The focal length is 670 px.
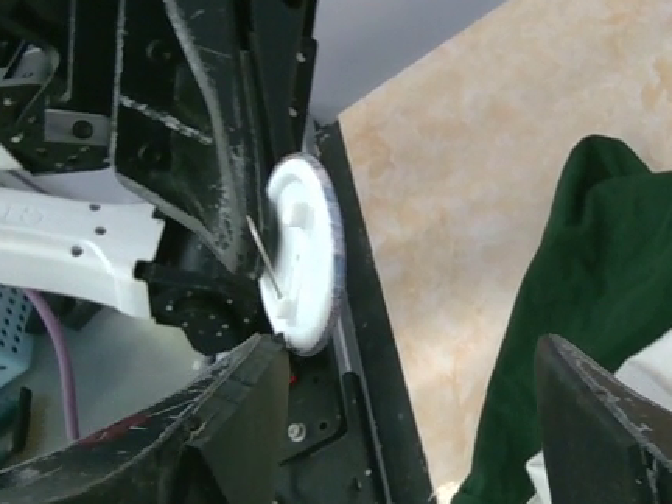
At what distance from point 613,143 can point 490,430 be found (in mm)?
213

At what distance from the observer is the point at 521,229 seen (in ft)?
1.580

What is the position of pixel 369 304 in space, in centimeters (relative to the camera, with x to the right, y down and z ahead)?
(2.8, 4.2, 54.1)

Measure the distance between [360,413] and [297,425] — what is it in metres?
0.047

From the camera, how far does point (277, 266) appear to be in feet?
0.502

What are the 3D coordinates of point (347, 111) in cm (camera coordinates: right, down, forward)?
(1.4, -14.3, 69.3)

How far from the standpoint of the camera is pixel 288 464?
1.618 feet

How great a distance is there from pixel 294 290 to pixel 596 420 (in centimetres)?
7.2

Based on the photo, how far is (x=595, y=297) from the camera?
41.1cm

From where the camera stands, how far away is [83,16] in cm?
20.9

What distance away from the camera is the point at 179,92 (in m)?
0.205

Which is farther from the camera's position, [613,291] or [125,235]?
[125,235]

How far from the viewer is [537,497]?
0.364 meters

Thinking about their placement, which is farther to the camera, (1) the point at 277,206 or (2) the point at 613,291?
(2) the point at 613,291

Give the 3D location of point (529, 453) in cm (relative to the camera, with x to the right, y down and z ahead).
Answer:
(11.3, 11.8, 38.1)

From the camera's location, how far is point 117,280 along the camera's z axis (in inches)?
17.53

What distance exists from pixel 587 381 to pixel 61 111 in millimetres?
176

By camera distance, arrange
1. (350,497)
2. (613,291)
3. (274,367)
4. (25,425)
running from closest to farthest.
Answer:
(274,367) → (613,291) → (350,497) → (25,425)

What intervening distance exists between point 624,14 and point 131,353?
548mm

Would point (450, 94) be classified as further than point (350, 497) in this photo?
Yes

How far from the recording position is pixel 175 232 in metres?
0.460

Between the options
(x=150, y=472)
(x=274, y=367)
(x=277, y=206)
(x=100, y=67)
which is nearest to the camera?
(x=150, y=472)

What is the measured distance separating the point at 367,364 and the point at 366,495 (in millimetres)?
100
